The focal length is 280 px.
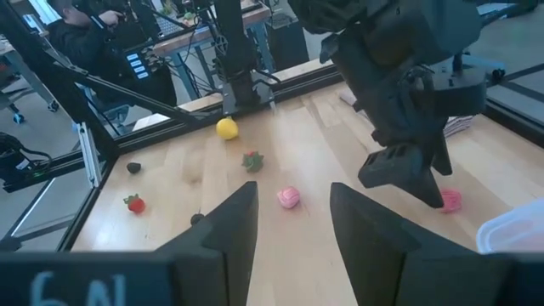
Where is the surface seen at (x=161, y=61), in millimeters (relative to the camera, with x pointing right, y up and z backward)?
(-787, 656, -1958)

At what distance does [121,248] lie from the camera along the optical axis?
42.9 centimetres

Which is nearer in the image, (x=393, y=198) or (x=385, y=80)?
(x=385, y=80)

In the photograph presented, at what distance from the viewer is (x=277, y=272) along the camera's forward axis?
0.324m

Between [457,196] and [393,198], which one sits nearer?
[457,196]

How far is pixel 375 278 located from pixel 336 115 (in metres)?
0.509

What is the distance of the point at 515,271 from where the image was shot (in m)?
0.034

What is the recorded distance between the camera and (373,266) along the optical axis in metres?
0.071

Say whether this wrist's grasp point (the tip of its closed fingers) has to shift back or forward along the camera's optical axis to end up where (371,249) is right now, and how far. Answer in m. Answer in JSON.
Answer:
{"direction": "back", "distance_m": 0.038}

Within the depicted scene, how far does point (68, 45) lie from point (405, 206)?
7.488 feet

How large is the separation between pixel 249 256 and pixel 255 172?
40.2cm

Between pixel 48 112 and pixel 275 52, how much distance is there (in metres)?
3.370

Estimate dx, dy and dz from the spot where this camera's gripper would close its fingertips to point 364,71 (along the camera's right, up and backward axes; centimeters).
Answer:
(8.4, 10.2, -17.1)

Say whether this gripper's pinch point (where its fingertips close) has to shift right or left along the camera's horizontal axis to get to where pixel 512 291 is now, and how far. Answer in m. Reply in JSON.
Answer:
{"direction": "right", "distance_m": 0.021}

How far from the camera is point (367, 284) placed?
75mm

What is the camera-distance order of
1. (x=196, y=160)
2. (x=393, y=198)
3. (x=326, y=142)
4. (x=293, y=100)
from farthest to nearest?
(x=293, y=100) → (x=196, y=160) → (x=326, y=142) → (x=393, y=198)

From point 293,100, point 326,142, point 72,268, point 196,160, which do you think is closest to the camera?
point 72,268

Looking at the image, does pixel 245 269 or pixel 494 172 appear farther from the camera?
pixel 494 172

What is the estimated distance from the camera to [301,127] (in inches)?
21.90

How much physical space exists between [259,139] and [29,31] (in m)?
0.484

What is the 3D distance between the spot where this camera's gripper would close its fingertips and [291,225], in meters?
0.275

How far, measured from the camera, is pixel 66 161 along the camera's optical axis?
0.710 metres

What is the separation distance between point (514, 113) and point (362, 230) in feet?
1.530

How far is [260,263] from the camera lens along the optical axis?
340 millimetres

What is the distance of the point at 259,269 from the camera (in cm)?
33.4

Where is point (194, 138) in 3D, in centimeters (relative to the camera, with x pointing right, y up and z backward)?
(-18.1, 3.4, -64.6)

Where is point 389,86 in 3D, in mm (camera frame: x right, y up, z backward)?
(119, 68, -276)
